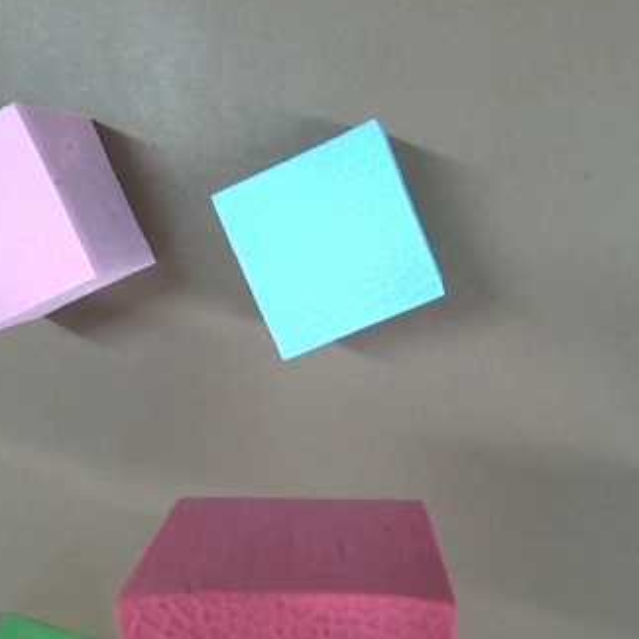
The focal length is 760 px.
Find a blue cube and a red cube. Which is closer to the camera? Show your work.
Blue cube: pixel (329, 236), depth ≈ 25.0 cm
Red cube: pixel (288, 628), depth ≈ 12.8 cm
Compare the depths: 12.8 < 25.0
Answer: red cube
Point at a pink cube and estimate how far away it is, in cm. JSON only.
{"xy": [14, 217], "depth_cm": 26.3}
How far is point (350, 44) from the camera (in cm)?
28.8
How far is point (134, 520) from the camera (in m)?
0.357
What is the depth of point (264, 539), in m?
0.146
